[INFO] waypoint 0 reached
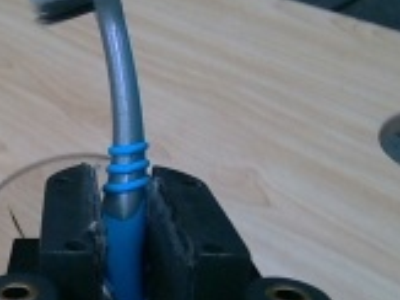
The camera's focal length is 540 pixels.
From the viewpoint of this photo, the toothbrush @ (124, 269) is 9.5 cm away.
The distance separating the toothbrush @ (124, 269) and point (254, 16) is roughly 36.6 cm.
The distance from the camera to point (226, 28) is 42.6 cm.
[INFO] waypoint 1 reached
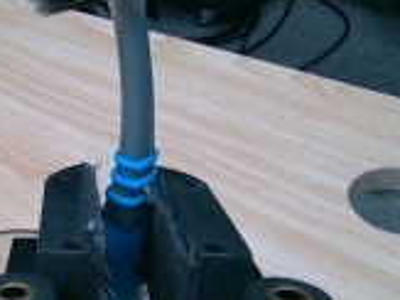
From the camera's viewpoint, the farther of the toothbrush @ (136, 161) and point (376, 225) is point (376, 225).
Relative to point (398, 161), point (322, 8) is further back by 147.6 cm.
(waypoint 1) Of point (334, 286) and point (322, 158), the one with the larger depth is point (322, 158).
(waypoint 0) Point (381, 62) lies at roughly 39.0 cm from the camera.
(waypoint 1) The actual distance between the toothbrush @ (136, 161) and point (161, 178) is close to 1.0 cm.
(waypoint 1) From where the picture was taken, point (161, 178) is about 10.1 cm away.
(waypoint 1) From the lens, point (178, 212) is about 8.8 cm away.
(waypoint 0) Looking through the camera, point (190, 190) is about 9.6 cm away.
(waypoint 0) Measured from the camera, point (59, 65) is 40.8 cm away.
